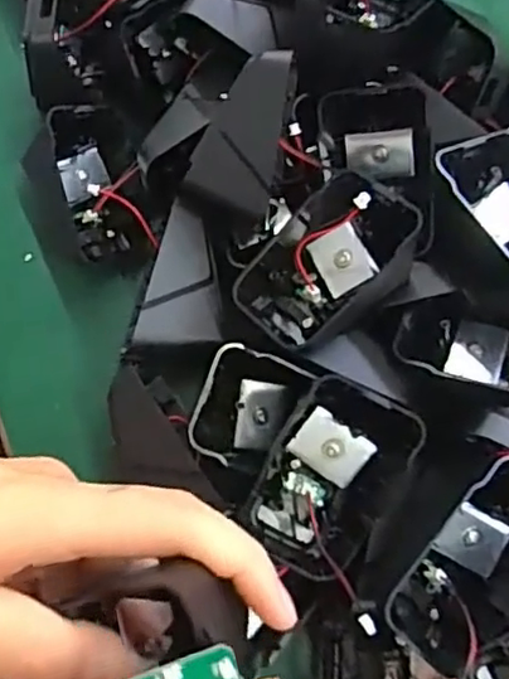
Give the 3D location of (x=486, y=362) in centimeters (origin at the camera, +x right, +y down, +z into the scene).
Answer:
(9.1, 0.7, 30.5)

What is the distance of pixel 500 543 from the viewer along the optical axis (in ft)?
0.921

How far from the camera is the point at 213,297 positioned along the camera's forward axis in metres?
0.307

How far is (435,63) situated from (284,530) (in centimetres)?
22.3

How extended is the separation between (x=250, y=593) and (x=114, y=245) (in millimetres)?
175

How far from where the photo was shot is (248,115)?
282mm

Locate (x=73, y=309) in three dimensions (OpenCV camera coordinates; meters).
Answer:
(-0.086, -0.016, 0.343)

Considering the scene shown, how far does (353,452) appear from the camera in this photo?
0.282 meters

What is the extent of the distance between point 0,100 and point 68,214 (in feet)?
0.257

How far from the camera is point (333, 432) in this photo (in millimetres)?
280

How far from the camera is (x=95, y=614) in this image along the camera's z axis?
8.47 inches

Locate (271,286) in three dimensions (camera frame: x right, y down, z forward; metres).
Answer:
(0.006, -0.022, 0.294)

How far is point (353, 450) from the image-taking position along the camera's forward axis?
28.2 cm

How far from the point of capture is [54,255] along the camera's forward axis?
338 millimetres

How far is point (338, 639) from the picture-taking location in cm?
30.7
